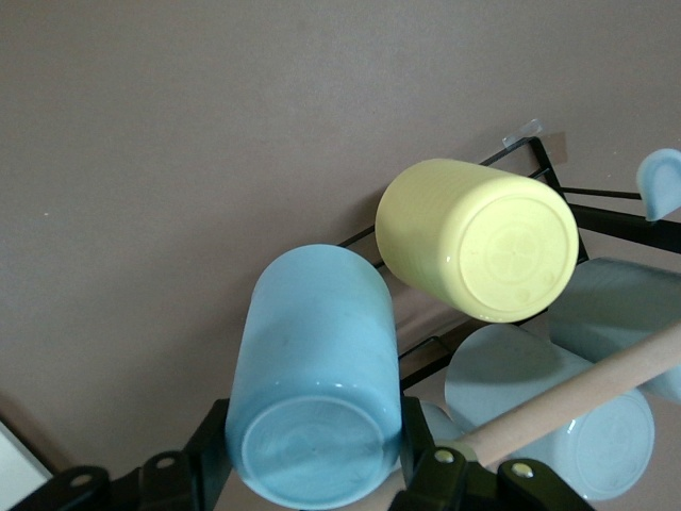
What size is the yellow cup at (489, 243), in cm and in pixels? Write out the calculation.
Physical size ≈ 9.8 cm
Edge pixels: (378, 206), (572, 271)
Size in the image = √((572 - 378)² + (271 - 206)²) = 205 px
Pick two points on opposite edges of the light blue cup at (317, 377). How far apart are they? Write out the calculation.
Physical size ≈ 5.7 cm
Edge pixels: (234, 377), (398, 377)
Size in the image = 398 - 234 = 164 px
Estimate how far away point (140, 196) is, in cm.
29.2
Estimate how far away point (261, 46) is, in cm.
27.7
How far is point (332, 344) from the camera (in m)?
0.14
